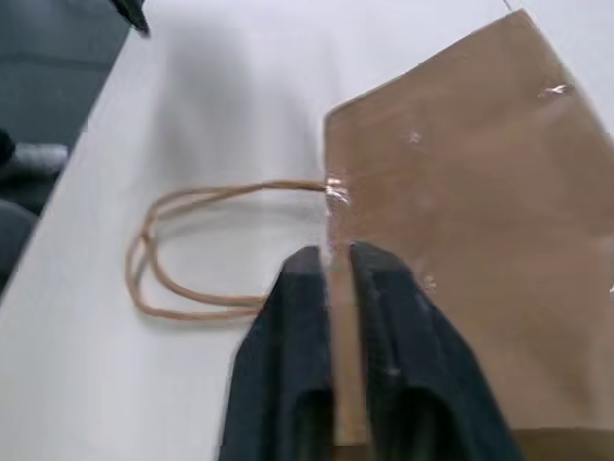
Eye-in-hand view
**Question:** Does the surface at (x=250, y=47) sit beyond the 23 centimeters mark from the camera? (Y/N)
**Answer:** Y.

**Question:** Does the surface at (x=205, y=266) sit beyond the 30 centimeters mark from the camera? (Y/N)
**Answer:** N.

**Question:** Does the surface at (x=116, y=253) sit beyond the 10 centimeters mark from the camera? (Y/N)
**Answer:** Y.

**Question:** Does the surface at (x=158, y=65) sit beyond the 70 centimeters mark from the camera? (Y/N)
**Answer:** N.

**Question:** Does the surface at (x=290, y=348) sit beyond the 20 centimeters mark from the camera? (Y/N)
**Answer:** N.

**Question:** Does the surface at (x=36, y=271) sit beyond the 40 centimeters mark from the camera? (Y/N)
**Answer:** N.

